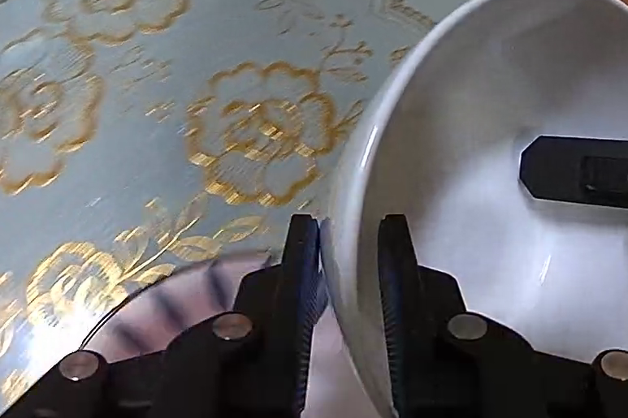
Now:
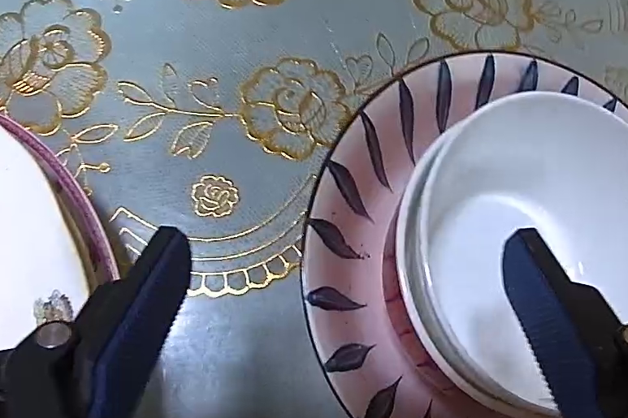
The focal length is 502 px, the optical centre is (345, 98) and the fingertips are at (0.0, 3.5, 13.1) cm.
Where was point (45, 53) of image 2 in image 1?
out of view
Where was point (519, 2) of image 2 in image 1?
[319, 115]
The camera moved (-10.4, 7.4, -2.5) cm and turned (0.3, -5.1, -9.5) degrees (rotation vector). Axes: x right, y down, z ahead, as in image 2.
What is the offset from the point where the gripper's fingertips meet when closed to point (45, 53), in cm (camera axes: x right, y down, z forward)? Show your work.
Match in image 1: out of view, so can't triangulate
Depth by eye ≈ 23.0 cm
Right of the camera ≈ -15.9 cm
Down from the camera ≈ -2.4 cm
Offset = (right, down, depth) - fingertips = (-15.9, -2.4, 23.0) - (0.0, 3.5, 13.1) = (-15.9, -5.9, 9.9) cm
Between the fingers? no
